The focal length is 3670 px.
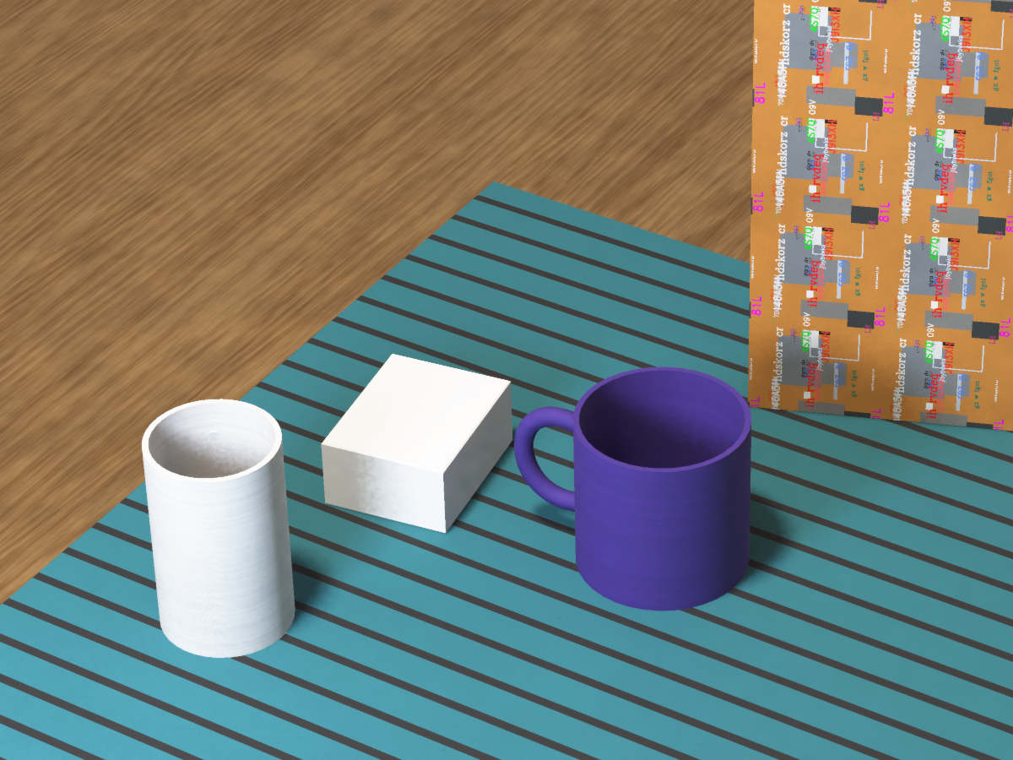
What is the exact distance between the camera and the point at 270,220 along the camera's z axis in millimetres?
3759

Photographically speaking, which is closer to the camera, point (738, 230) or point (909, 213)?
point (909, 213)

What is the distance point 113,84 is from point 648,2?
0.61 m

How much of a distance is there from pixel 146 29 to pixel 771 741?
2.47m

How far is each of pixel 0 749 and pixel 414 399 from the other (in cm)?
29.9

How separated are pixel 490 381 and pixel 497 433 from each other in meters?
0.03

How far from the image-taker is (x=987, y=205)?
6.101ft

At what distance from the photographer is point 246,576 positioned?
1777 mm

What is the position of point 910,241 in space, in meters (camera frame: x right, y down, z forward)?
(0.207, -0.071, 1.881)

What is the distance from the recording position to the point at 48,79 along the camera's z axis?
4000 millimetres

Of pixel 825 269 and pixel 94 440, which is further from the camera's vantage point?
pixel 94 440

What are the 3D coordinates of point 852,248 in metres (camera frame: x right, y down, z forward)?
(0.178, -0.068, 1.890)

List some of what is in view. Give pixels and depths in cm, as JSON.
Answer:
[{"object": "mug", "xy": [219, 527], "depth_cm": 175.6}]

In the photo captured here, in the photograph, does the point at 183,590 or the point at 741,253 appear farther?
the point at 741,253

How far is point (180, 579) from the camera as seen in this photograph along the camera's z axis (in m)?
1.78

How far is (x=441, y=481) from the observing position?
185.9 centimetres

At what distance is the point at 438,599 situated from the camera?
183.6 cm

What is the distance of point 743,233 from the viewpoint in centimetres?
371.7
